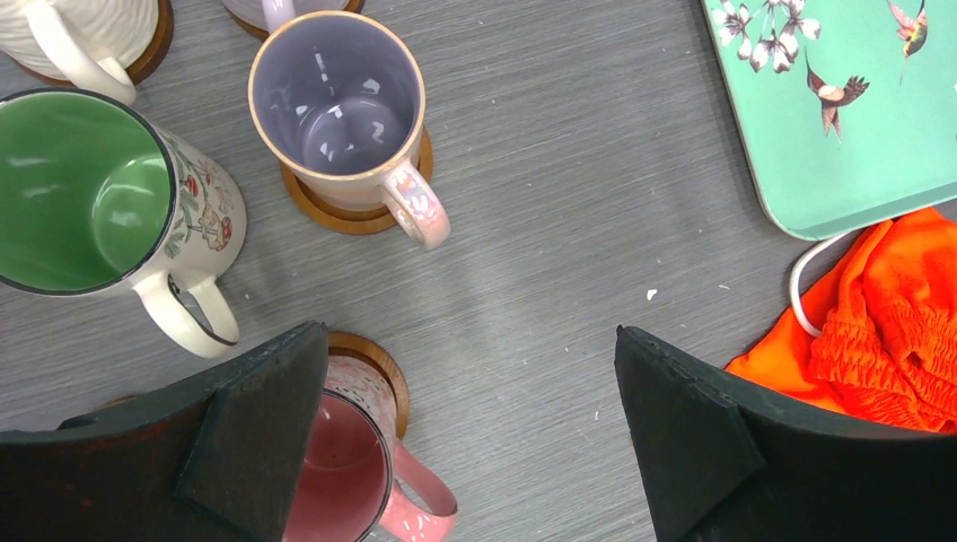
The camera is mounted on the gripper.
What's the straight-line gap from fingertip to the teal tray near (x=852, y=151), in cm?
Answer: 44.0
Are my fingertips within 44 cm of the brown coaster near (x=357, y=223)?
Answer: yes
